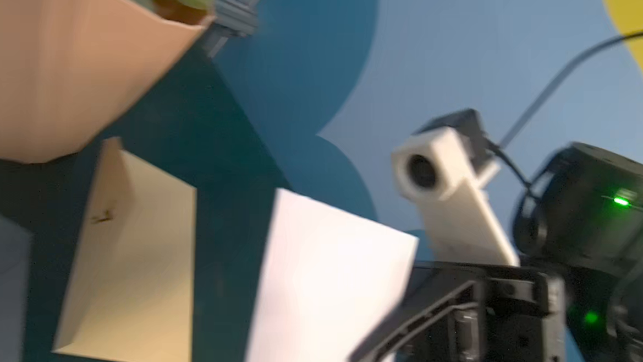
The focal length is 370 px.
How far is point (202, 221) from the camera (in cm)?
40.5
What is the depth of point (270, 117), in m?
0.688
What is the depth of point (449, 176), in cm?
18.0
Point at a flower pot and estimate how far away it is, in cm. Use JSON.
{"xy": [13, 56], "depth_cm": 21.8}
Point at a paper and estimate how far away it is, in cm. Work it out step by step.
Pixel: (130, 288)
Edges: (78, 244), (193, 261)
Size in pixels = √((193 − 78)² + (261 − 244)²) = 116 px
Real size ≈ 10.0 cm
Distance from the camera = focal length × real size ÷ size in pixels = 370 × 10.0 ÷ 116 = 31.9 cm
